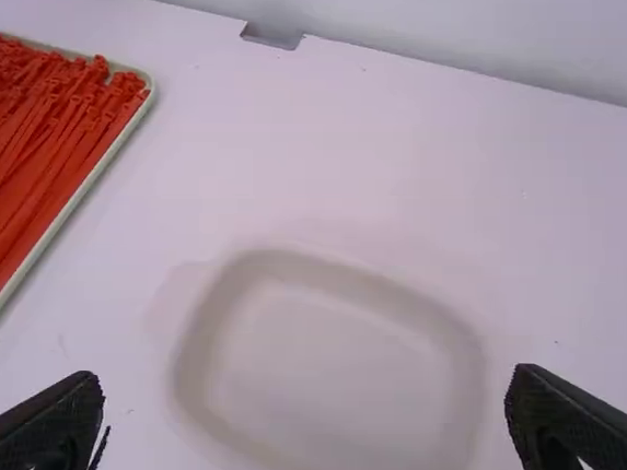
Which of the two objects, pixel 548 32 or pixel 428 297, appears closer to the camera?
pixel 428 297

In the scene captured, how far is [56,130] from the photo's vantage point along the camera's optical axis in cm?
37.3

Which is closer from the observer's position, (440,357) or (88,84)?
(440,357)

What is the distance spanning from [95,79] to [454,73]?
0.35 metres

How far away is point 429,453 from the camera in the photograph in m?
0.26

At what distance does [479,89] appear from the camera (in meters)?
0.43

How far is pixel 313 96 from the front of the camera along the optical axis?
16.48 inches

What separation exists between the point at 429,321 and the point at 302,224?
12.3 centimetres

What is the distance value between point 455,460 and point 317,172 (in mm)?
237

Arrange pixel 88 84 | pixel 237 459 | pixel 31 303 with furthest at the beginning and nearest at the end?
1. pixel 88 84
2. pixel 31 303
3. pixel 237 459

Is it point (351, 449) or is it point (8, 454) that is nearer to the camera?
point (8, 454)

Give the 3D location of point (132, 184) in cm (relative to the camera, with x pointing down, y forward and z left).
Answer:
(-4.4, 36.2, 15.4)

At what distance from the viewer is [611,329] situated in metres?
0.31

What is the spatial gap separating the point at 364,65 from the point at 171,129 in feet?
0.68

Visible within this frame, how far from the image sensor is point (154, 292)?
31.6 centimetres

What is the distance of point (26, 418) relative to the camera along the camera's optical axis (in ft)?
0.23

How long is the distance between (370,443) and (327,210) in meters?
0.17

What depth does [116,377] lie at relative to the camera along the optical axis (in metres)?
0.29

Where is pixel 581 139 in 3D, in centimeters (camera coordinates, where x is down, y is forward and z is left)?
(-8.9, 39.9, -24.8)

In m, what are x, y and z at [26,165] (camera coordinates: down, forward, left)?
(-0.059, 0.356, 0.244)

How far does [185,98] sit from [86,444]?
0.38 metres

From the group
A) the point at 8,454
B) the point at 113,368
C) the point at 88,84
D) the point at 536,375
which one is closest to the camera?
the point at 8,454

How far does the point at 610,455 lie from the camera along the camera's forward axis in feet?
0.22
